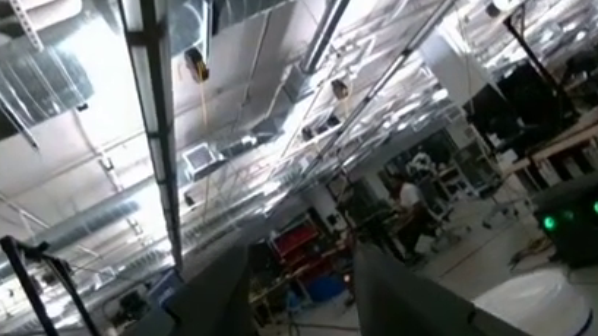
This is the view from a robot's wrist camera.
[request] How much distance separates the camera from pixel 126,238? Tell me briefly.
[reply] The depth is 454 cm.
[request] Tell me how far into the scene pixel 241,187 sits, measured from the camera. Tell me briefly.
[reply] Approximately 514 cm.
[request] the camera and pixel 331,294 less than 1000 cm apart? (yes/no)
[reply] yes
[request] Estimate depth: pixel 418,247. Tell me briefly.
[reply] Depth: 493 cm.
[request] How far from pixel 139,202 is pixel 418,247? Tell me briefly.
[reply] Best guess: 283 cm.
